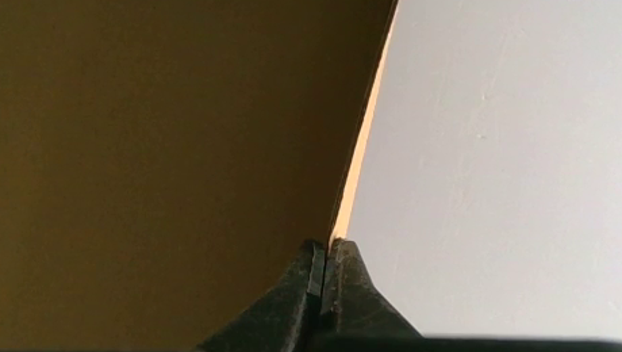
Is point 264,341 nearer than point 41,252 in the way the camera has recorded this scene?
Yes

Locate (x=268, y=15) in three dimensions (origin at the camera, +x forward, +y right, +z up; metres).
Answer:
(0.187, -0.013, 0.051)

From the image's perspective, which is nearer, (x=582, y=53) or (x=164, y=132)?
(x=164, y=132)

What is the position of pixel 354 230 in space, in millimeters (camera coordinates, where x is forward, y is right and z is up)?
(634, 49, -59)

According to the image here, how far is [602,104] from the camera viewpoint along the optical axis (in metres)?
0.575

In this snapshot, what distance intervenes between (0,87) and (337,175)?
11.3 cm

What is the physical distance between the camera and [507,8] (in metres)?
0.570

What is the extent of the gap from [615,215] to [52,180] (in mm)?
568

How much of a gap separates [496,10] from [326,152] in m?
0.458

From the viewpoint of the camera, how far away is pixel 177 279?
190mm

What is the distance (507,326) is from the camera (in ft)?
2.066

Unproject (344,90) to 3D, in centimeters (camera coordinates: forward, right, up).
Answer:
(18.2, 1.1, 2.7)

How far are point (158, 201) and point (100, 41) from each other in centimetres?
5.4

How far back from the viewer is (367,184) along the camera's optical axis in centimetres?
62.3

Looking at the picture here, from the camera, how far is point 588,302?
0.613m

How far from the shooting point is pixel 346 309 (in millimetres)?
94

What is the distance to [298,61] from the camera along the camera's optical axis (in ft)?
0.609

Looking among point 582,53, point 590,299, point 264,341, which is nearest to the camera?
point 264,341

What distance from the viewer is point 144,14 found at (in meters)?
0.190

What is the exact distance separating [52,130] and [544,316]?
1.874ft

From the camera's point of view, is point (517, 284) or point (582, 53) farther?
point (517, 284)

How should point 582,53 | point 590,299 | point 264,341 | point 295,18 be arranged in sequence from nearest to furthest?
point 264,341 < point 295,18 < point 582,53 < point 590,299

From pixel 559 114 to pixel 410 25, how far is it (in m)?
0.177
